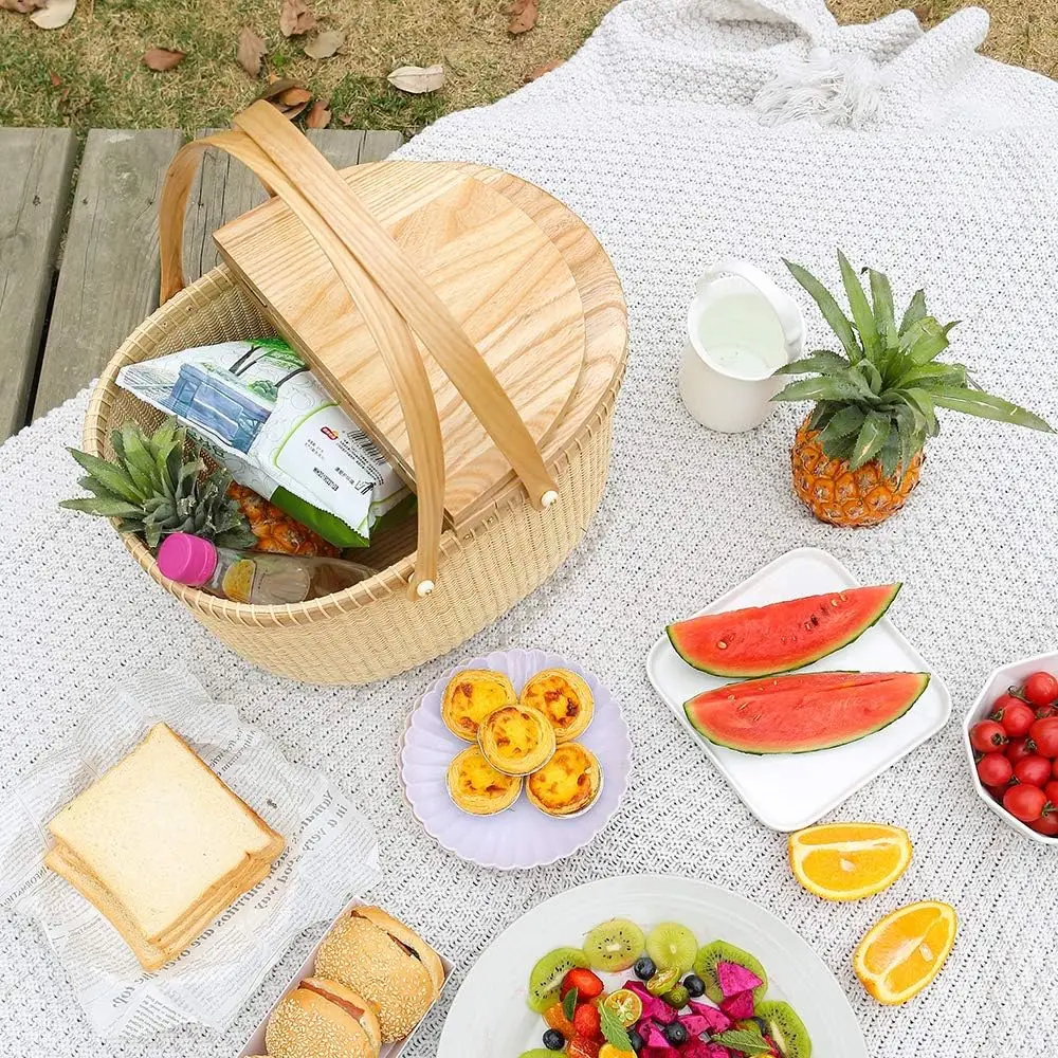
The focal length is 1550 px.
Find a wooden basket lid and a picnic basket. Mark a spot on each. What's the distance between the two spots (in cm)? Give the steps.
Wooden basket lid: pixel (472, 289), depth ≈ 103.3 cm
Picnic basket: pixel (426, 369), depth ≈ 99.9 cm
Gap across the image ≈ 6.3 cm
Depth gap = 103.3 - 99.9 = 3.4 cm
Straight-line distance = √(gap across the image² + depth gap²) = √(6.3² + 3.4²) = 7.2 cm
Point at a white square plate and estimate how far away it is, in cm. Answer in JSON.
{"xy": [820, 769], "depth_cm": 112.0}
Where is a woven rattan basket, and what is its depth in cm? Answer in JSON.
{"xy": [461, 552], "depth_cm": 101.9}
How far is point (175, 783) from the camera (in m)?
1.08
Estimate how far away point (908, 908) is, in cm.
108.4
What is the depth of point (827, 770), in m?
1.12
